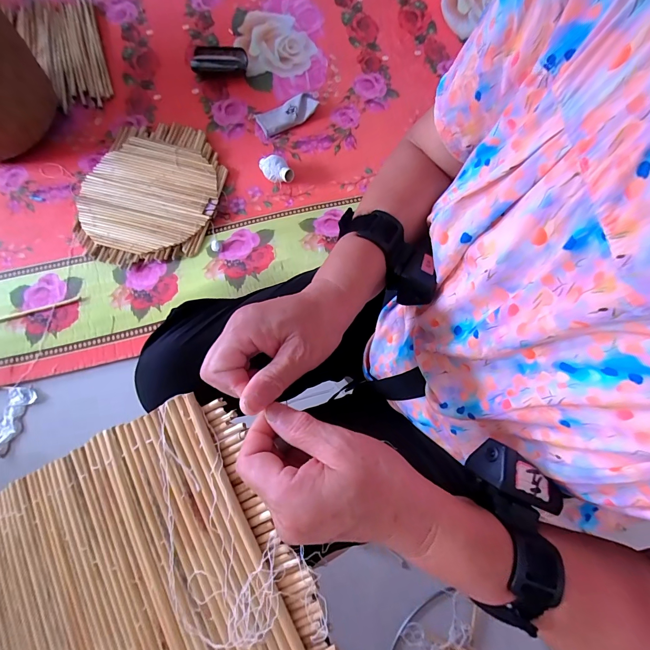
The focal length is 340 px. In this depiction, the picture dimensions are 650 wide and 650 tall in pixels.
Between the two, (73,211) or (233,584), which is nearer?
(233,584)

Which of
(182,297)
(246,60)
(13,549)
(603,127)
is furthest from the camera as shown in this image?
(246,60)

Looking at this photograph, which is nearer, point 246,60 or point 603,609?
point 603,609

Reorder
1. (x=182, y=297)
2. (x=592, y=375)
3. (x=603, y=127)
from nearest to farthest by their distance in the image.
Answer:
(x=603, y=127)
(x=592, y=375)
(x=182, y=297)

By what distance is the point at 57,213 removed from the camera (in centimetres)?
82.5

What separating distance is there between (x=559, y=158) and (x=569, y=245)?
49 mm

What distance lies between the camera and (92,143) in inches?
35.09

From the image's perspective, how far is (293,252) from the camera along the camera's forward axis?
73.8 centimetres

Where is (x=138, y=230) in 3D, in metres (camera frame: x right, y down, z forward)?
(-0.436, -0.221, 0.785)

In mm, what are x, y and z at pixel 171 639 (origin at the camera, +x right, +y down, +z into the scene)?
(-132, 270, 289)

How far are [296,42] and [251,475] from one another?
1225 millimetres

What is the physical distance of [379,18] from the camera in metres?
1.04

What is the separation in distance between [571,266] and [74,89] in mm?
1231

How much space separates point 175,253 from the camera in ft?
2.56

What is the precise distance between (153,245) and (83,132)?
0.43 m

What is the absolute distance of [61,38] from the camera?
0.93 metres

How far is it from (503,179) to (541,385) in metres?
0.14

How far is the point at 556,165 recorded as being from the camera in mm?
189

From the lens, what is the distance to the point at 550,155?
0.624 ft

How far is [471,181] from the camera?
0.900 ft

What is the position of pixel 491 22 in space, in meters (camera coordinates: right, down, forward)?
(0.110, -0.199, 0.221)

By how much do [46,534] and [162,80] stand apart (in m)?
1.10

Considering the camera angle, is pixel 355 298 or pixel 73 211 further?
pixel 73 211
